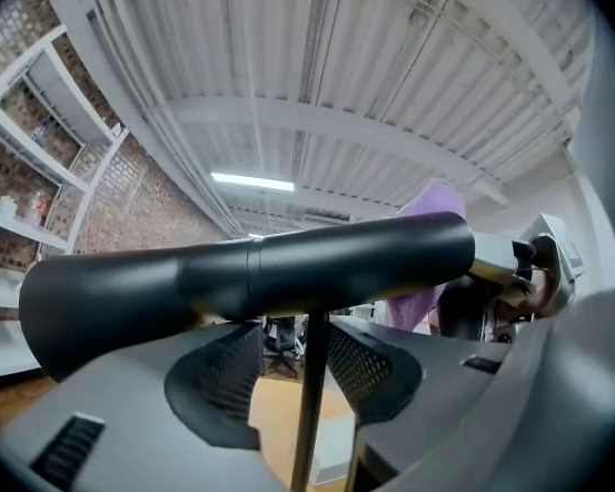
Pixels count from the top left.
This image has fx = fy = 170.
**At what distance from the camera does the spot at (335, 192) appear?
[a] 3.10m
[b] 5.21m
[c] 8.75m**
[a] 3.10m

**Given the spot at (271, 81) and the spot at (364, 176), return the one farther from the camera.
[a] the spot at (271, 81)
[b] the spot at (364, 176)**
[b] the spot at (364, 176)

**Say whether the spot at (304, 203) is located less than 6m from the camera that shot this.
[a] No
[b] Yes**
[b] Yes

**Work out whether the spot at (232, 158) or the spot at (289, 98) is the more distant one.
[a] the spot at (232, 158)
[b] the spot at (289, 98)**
[a] the spot at (232, 158)

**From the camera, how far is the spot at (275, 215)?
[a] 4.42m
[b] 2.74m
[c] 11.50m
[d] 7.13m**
[a] 4.42m

